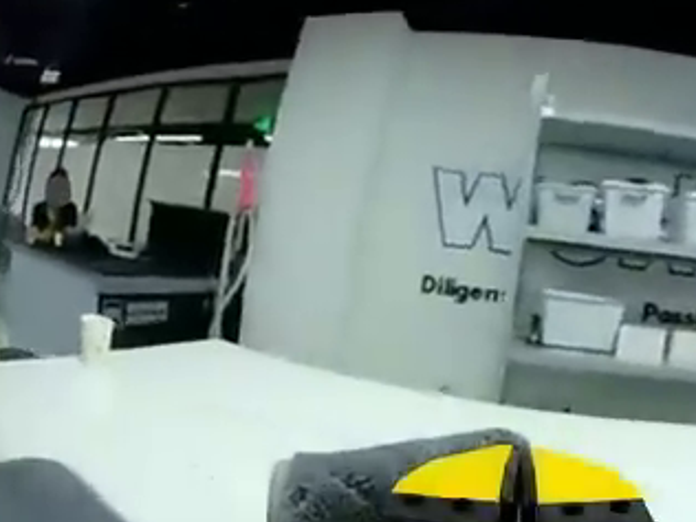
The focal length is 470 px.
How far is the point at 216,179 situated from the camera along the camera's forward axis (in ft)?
12.948

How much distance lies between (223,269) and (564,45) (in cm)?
259.5

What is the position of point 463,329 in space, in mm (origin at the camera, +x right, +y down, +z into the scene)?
(664, 403, 2640)

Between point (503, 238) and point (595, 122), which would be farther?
point (503, 238)

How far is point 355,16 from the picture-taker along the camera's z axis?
2.866m

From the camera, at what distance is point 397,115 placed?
2854 millimetres

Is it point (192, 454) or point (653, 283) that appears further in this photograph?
point (653, 283)

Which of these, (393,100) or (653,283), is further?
(393,100)

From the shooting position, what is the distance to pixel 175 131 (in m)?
4.163

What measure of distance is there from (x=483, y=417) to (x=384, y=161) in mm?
2196

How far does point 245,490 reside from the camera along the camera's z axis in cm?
50.2

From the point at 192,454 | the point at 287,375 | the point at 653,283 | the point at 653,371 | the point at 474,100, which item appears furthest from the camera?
the point at 474,100

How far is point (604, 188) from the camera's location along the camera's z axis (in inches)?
71.17

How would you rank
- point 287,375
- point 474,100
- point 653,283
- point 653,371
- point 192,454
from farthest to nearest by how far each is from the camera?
point 474,100 > point 653,283 > point 653,371 > point 287,375 > point 192,454

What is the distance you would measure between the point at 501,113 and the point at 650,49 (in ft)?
3.669

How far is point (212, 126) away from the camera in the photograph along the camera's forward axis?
399.3 cm

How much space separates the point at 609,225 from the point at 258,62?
317.5 centimetres

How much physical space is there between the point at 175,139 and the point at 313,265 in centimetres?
227.3

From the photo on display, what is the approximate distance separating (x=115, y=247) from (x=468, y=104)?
8.574ft

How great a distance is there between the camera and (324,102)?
2.889 m

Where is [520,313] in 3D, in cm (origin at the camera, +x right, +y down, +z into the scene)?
(96.0, 30.7, 247.6)

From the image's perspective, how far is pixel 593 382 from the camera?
2.282 meters

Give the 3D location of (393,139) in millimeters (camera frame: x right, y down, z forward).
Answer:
(265, -755, 2852)
